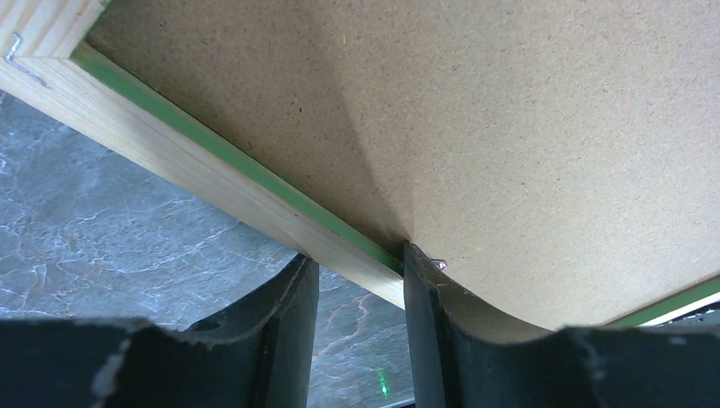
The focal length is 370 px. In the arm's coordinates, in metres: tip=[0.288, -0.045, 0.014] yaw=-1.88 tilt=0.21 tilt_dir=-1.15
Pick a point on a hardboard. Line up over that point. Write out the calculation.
Hardboard: at (493, 127)
Spot straight below the gripper: (361, 250)
Gap right in the image ≈ 0.049 m
Gap up in the image ≈ 0.048 m
Image right, in the arm's axes = (cos(yaw), sin(yaw)) = (cos(-1.88), sin(-1.88)) = (-0.304, -0.953)
Image up, in the arm's axes = (-sin(yaw), cos(yaw)) = (0.953, -0.304)
Move = gap right × image right + gap up × image up = 0.049 × (-0.304, -0.953) + 0.048 × (0.953, -0.304) = (0.031, -0.061) m
Target = tip + move = (0.288, -0.045) + (0.031, -0.061) = (0.319, -0.106) m
Length of the move = √(0.031² + (-0.061)²) = 0.068 m
Lined up before moving (within 0.02 m)? 0.068 ≥ 0.02, so no
